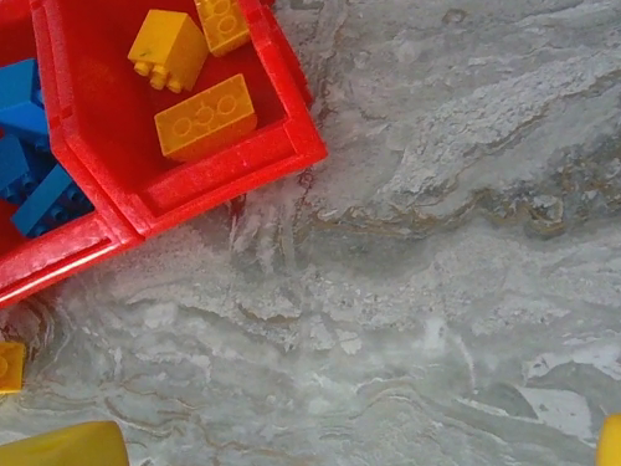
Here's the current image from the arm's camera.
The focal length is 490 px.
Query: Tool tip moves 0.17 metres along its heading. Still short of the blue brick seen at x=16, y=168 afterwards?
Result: yes
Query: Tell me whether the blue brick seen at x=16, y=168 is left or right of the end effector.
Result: left
